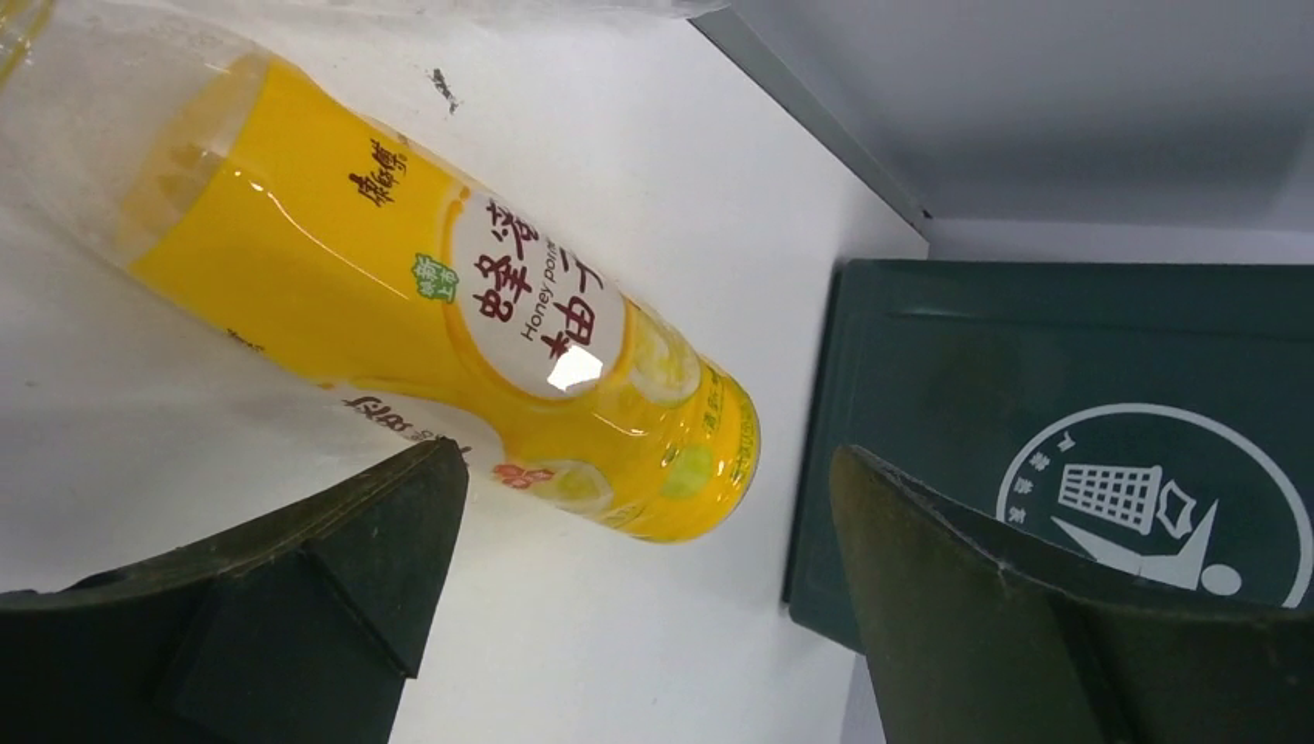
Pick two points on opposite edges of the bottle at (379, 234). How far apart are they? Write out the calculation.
Physical span ≈ 5.1 cm
Edge pixels: (292, 372), (431, 153)
Apparent span = √((431 - 292)² + (372 - 153)²) = 259 px
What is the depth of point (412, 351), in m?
0.133
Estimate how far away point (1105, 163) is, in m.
0.460
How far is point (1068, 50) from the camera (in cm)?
33.1
